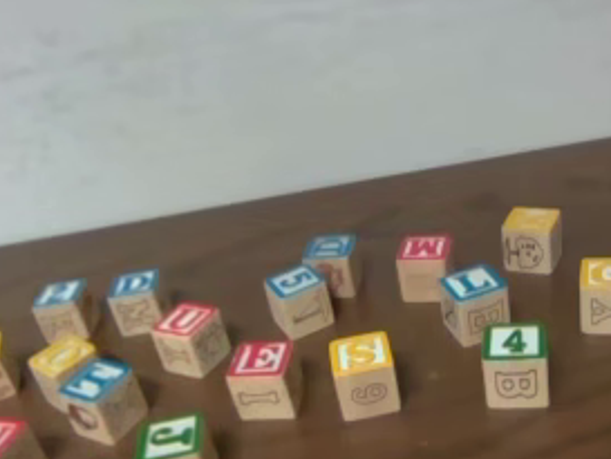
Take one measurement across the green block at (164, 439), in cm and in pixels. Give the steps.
Actual span ≈ 3.0 cm
Edges: (138, 445), (202, 432)
Span in pixels = √((202 − 138)² + (445 − 432)²) = 65 px
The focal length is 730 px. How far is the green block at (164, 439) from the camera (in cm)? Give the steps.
Distance from the camera = focal length × actual span / span in pixels = 730 × 3.0 / 65 = 33.7 cm
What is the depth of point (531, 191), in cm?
55.3
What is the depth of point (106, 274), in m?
0.55
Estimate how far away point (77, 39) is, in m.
0.55
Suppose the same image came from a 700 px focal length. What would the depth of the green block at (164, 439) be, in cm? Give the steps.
Distance from the camera = focal length × actual span / span in pixels = 700 × 3.0 / 65 = 32.3 cm
